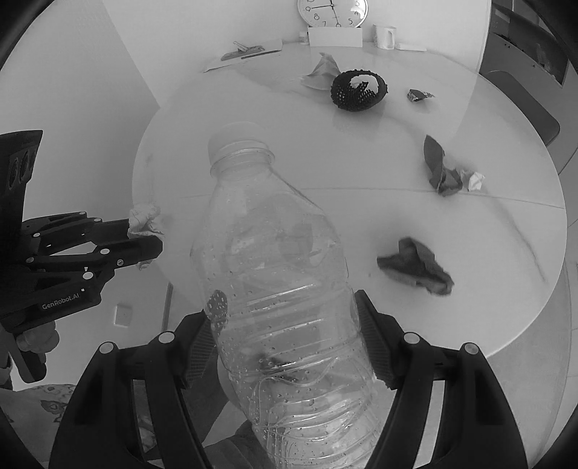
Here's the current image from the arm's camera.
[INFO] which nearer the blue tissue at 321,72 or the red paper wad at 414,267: The red paper wad
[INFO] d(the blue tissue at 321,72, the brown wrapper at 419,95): 21.7cm
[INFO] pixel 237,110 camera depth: 42.3cm
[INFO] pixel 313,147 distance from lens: 33.4cm
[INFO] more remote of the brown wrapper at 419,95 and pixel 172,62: Pixel 172,62
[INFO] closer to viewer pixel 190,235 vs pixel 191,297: Pixel 191,297
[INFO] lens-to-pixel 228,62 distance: 60.1cm
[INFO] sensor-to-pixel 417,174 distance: 28.5cm
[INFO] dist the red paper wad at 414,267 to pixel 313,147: 23.7cm
